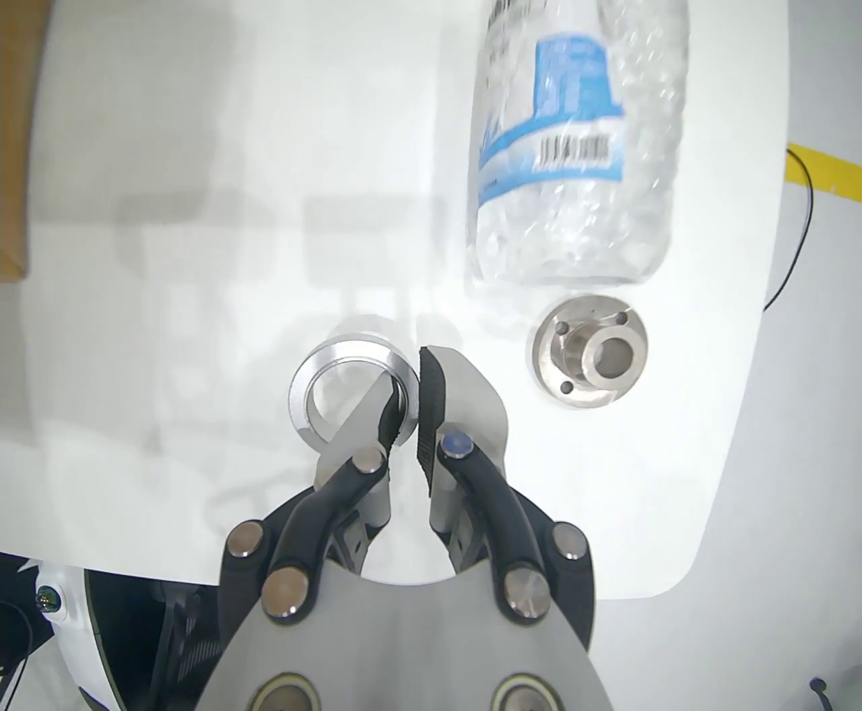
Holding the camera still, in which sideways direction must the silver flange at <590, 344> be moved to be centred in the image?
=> left
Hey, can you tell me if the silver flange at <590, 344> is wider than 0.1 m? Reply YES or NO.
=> NO
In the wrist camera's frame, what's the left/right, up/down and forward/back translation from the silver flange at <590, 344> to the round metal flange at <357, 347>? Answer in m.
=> left 0.100 m; down 0.002 m; back 0.026 m
